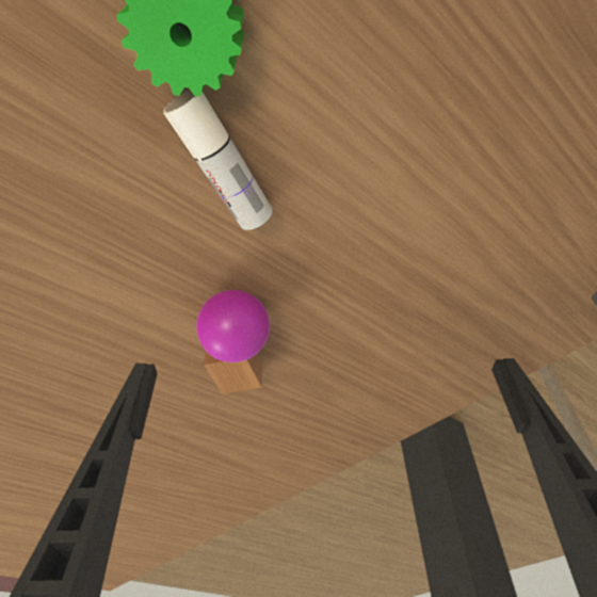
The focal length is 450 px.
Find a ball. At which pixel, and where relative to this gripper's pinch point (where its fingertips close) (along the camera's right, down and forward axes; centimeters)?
(232, 325), offset (-4.4, -0.5, 11.5)

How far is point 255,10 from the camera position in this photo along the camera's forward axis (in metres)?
0.174

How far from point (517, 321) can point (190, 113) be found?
244mm

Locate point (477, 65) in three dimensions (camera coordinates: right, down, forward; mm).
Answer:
(75, -97, 190)

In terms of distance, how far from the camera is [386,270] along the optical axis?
27.0 cm

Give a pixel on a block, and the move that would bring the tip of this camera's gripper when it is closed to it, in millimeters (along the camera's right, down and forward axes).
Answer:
(235,373), offset (-51, 31, 175)

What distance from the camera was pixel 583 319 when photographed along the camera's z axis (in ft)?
1.002

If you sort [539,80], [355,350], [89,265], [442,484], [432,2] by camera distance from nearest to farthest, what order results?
1. [432,2]
2. [539,80]
3. [89,265]
4. [355,350]
5. [442,484]

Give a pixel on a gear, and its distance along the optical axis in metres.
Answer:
(177,44), 0.165 metres

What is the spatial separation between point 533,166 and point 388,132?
7.7cm

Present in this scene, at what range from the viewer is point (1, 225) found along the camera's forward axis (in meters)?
0.241

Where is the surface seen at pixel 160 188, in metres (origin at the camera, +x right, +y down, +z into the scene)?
(-0.069, -0.055, 0.227)

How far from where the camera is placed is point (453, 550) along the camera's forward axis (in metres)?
1.726

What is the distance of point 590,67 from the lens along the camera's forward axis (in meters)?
0.192

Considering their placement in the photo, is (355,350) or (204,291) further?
(355,350)

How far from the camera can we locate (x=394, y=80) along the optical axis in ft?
0.635

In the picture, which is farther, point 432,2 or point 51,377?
point 51,377

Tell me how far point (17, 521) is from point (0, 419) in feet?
0.800

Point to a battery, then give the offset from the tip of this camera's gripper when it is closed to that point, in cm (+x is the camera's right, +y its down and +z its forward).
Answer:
(219, 158), offset (-4.2, -8.1, 6.5)

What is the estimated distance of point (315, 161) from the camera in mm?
219

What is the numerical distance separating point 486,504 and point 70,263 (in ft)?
7.079
